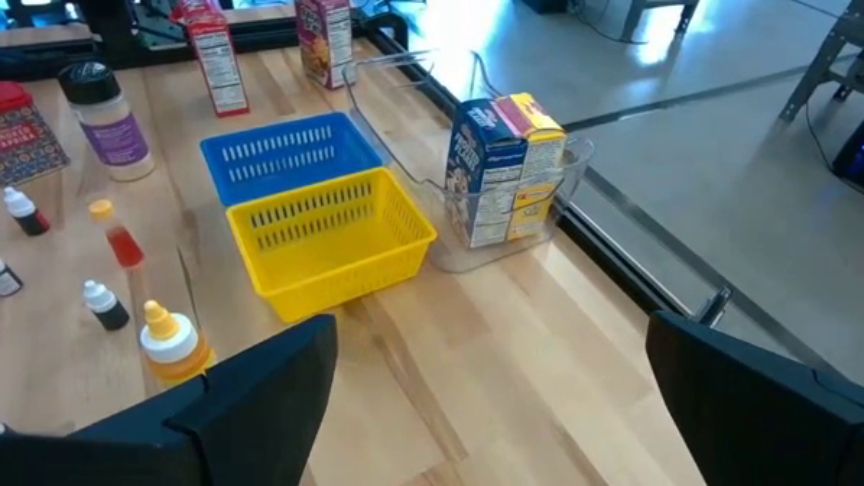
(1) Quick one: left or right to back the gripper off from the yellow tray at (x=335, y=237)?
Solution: Right.
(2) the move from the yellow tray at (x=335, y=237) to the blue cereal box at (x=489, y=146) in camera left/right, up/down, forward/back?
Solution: 5.8 inches right, 2.8 inches up, 3.2 inches back.
